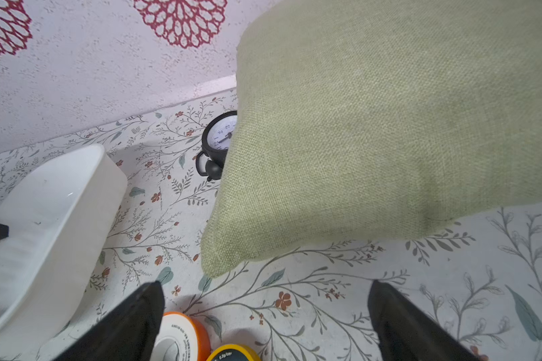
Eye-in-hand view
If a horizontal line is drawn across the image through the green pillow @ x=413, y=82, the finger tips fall below it.
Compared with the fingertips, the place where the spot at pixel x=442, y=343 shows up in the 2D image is lower.
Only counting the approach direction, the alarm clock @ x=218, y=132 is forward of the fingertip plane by 277mm.
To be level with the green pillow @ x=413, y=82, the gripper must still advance 112mm.
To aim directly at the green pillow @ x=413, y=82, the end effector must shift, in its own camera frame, up.
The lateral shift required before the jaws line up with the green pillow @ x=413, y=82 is 108mm to the right.
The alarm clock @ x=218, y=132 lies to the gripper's left.
